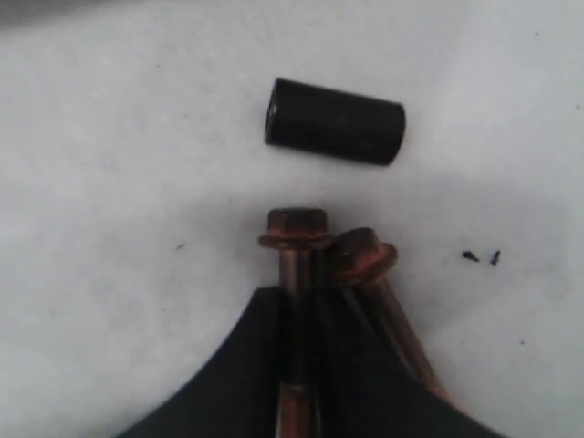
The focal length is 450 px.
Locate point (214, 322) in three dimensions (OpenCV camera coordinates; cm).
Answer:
(-2.1, 3.4, 12.4)

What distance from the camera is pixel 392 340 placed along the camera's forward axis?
0.380 feet

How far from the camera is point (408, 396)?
7.0cm

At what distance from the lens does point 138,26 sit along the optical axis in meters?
0.117

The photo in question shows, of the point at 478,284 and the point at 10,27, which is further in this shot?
the point at 478,284

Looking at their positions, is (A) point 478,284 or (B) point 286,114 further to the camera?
(A) point 478,284

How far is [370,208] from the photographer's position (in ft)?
0.425

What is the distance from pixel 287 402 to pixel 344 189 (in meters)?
0.057

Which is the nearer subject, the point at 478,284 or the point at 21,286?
the point at 21,286

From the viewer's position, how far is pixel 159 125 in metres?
0.119

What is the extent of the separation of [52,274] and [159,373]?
38 mm

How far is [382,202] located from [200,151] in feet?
0.175

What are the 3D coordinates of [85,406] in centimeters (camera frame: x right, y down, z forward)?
(-5.4, 5.4, 11.9)

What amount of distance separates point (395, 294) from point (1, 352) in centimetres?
10.6

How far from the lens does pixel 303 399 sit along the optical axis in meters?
0.107

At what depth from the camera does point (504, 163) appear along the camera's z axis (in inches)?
5.34

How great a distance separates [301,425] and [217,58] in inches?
3.72

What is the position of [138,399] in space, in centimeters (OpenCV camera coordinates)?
(-4.1, 5.3, 12.1)

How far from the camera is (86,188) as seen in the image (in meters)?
0.117

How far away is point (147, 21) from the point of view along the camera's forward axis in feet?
0.385
